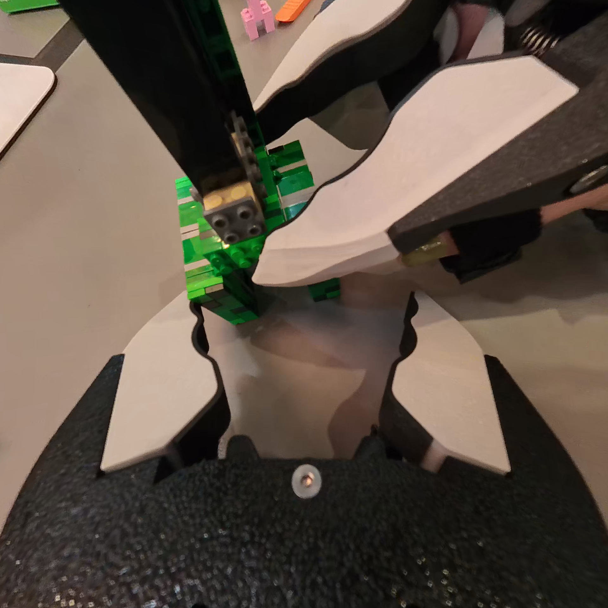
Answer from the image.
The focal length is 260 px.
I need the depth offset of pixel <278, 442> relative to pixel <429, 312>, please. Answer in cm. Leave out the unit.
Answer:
2.5
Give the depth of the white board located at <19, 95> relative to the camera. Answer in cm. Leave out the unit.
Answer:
25.3
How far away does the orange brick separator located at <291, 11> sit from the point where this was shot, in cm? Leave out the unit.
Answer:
22.4
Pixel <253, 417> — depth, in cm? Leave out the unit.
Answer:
13.5
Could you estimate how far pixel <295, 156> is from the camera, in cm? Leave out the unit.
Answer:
11.9
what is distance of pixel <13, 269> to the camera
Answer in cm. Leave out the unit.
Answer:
19.2
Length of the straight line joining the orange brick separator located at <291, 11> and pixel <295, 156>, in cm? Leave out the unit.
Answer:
21.5
